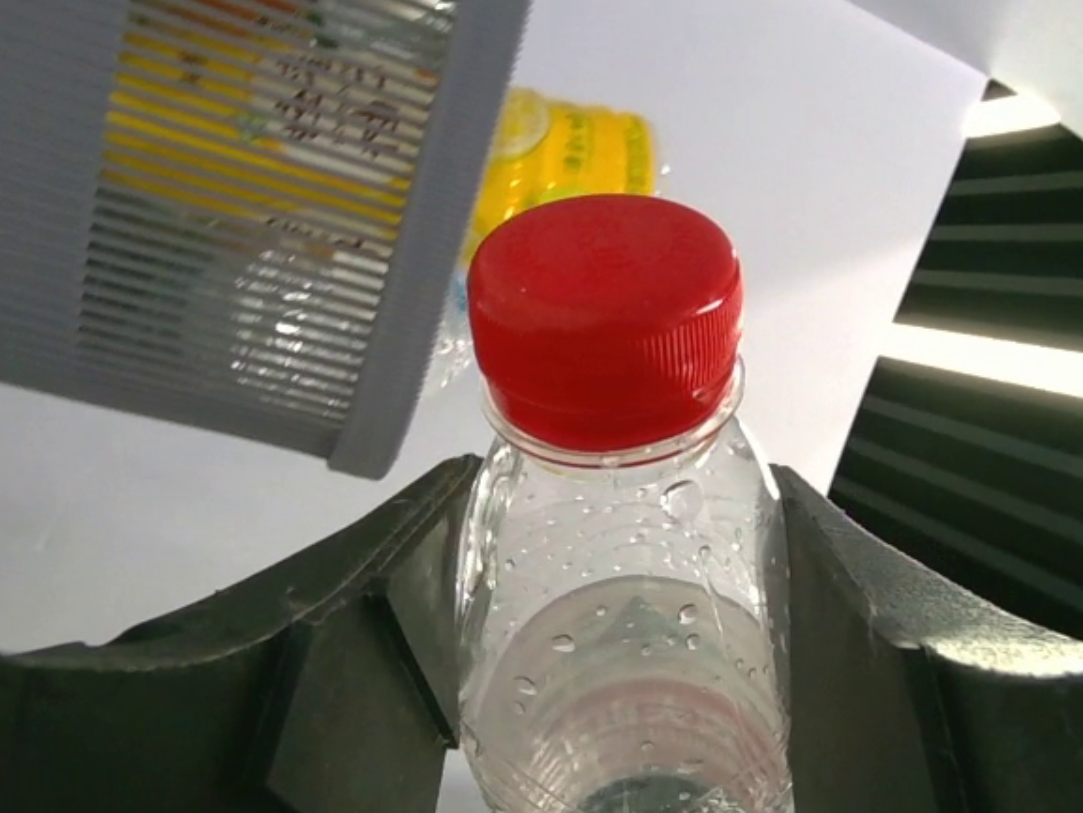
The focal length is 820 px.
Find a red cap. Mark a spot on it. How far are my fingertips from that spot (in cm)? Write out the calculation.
Where the fingertips would meet: pixel (625, 475), depth: about 14.9 cm
Red cap: pixel (605, 320), depth: about 9.8 cm
Forward = object depth - fingertip depth = 9.8 - 14.9 = -5.1 cm
Right of the fingertips: about -0.1 cm
Down from the fingertips: about -2.4 cm
Total distance = sqrt(forward^2 + right^2 + down^2) = sqrt((-5.1)^2 + (-0.1)^2 + (-2.4)^2) = 5.6 cm
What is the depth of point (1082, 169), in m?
2.423
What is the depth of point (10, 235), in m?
0.227
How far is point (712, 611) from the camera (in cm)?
11.5
